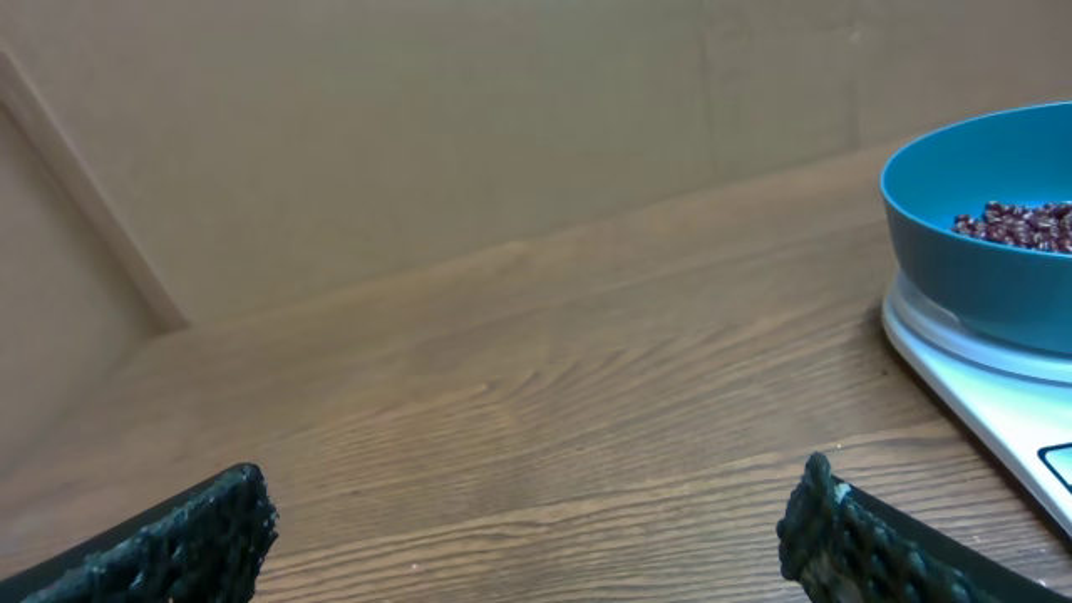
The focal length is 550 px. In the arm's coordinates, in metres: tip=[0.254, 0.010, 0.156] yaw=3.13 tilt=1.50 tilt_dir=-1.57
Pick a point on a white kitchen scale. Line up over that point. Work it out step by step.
White kitchen scale: pixel (1002, 384)
Spot straight below the gripper: below the image
Gap right in the image ≈ 0.192 m
Gap up in the image ≈ 0.137 m
Image right, in the arm's axes = (cos(yaw), sin(yaw)) = (cos(3.13), sin(3.13)) = (-1.000, 0.012)
Image up, in the arm's axes = (-sin(yaw), cos(yaw)) = (-0.012, -1.000)
Move = gap right × image right + gap up × image up = 0.192 × (-1.000, 0.012) + 0.137 × (-0.012, -1.000) = (-0.194, -0.135) m
Target = tip + move = (0.254, 0.010) + (-0.194, -0.135) = (0.060, -0.125) m
Length of the move = √((-0.194)² + (-0.135)²) = 0.236 m
Lined up already (within 0.02 m)? 0.236 ≥ 0.02, so no
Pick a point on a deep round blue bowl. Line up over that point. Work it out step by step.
Deep round blue bowl: pixel (995, 158)
Spot straight below the gripper: below the image
Gap right in the image ≈ 0.259 m
Gap up in the image ≈ 0.251 m
Image right, in the arm's axes = (cos(yaw), sin(yaw)) = (cos(3.13), sin(3.13)) = (-1.000, 0.012)
Image up, in the arm's axes = (-sin(yaw), cos(yaw)) = (-0.012, -1.000)
Move = gap right × image right + gap up × image up = 0.259 × (-1.000, 0.012) + 0.251 × (-0.012, -1.000) = (-0.262, -0.248) m
Target = tip + move = (0.254, 0.010) + (-0.262, -0.248) = (-0.008, -0.238) m
Length of the move = √((-0.262)² + (-0.248)²) = 0.361 m
Lined up already (within 0.02 m)? 0.361 ≥ 0.02, so no
